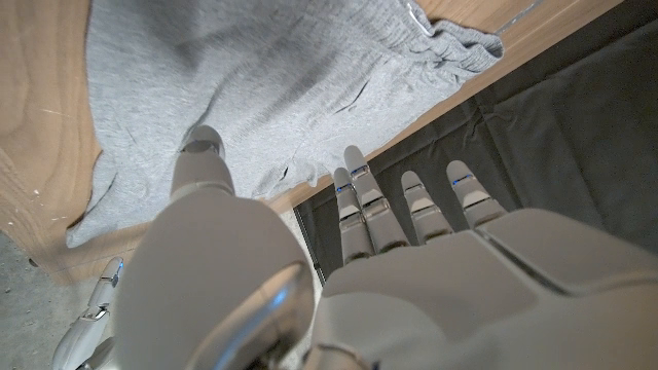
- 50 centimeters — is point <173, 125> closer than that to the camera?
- Yes.
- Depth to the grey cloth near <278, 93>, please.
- Approximately 21.8 centimeters.
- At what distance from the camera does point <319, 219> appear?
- Approximately 97.3 centimeters.
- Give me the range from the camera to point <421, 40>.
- Approximately 21.6 centimeters.
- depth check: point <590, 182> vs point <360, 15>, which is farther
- Point <590, 182>.
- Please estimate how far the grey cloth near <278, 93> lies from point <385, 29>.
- Approximately 10.7 centimeters.
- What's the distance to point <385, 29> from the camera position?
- Approximately 19.2 centimeters.
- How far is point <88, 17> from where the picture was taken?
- Approximately 11.5 centimeters.
